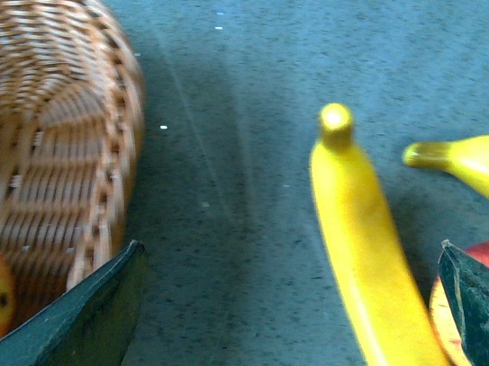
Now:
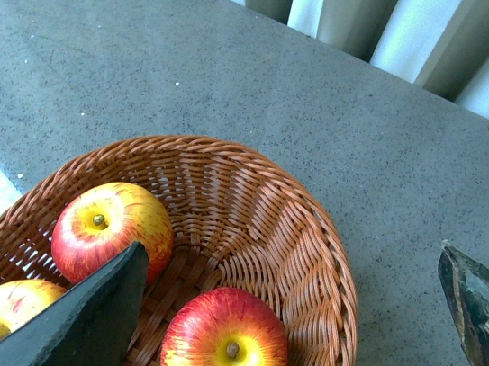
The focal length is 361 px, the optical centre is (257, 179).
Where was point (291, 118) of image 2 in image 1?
out of view
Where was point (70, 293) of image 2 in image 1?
on the gripper
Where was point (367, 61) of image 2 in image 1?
out of view
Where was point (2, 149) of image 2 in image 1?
out of view
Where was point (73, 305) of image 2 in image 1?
on the gripper
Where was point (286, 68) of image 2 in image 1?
out of view
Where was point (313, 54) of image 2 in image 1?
out of view
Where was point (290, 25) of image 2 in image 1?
out of view
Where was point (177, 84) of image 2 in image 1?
out of view
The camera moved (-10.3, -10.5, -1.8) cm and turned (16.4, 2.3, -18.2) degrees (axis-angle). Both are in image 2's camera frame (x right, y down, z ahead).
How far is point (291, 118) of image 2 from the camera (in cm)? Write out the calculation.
Same point in image 1: out of view, so can't triangulate
Estimated depth ≈ 41.9 cm
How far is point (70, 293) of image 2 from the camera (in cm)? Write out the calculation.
Same point in image 1: it moves with the camera, so can't triangulate
Estimated depth ≈ 7.5 cm
